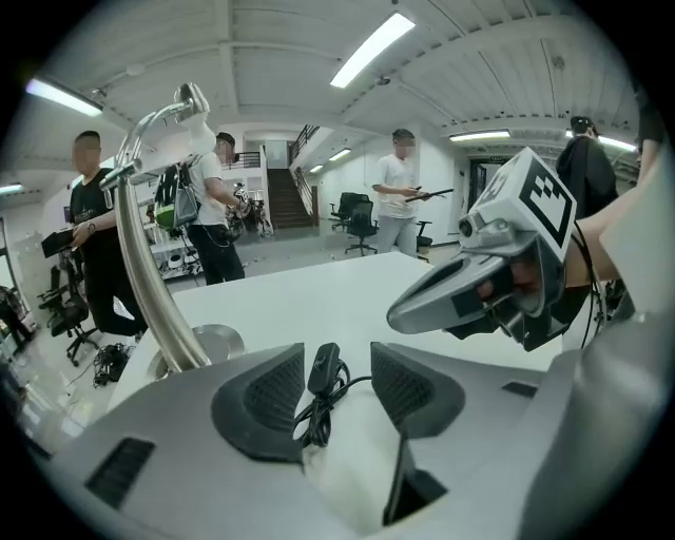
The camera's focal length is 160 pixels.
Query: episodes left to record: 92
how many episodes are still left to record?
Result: 92 episodes
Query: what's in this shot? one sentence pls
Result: A fisheye view from a gripper over a white table, with a black cable and inline switch between its jaws, a curved metal lamp-like stand on the left, a second gripper with a marker cube on the right, and several people in a workshop-like room behind.
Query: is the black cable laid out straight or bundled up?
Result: bundled up
Query: From the camera, how far is the spot at pixel <452, 145>? (Unit: feet) Leave out the unit.
Result: 9.3
Query: what is distance of the spot at pixel <432, 218> to the camera
(Unit: feet) Leave out the unit.
Result: 10.7
Query: Tell me: the spot at pixel <193, 274> or the spot at pixel <387, 138>, which is nearer the camera?
Result: spot at pixel <193, 274>
Query: Which is the closer of the two, the spot at pixel <314, 278> or the black inline switch at <325, 369>?
Result: black inline switch at <325, 369>
